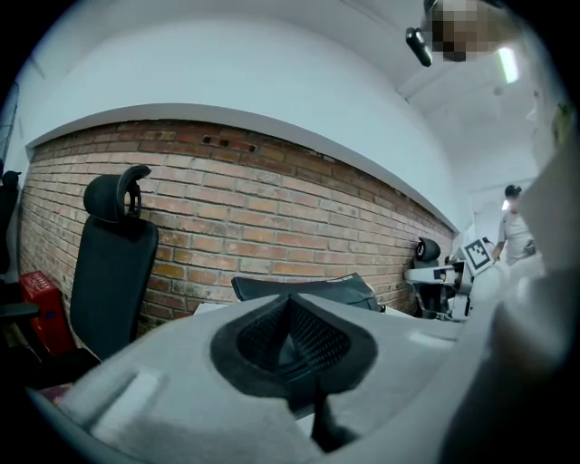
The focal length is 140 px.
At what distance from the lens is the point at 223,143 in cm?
47.0

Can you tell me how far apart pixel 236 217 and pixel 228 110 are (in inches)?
15.31

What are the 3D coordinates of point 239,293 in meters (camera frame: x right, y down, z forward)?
(-0.064, 0.081, 0.160)

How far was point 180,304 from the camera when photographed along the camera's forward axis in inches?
15.43

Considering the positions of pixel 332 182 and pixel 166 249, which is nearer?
pixel 166 249

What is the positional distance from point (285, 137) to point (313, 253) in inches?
19.54

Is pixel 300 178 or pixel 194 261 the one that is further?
pixel 300 178

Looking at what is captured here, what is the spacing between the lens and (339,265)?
0.61m

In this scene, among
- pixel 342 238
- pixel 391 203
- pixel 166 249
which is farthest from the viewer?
pixel 391 203

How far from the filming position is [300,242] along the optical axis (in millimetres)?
552

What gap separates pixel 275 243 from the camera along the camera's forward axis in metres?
0.52

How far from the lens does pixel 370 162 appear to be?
55.6cm

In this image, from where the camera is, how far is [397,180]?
640 millimetres

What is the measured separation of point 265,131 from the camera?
18.64 inches

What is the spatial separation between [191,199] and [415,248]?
1470 mm

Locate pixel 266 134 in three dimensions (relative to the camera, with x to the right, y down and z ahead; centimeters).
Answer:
(-10.1, -42.1, 52.8)

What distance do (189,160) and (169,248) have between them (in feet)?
1.12

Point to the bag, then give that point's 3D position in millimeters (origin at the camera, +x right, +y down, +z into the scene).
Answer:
(300,285), at (19, 101, 234)
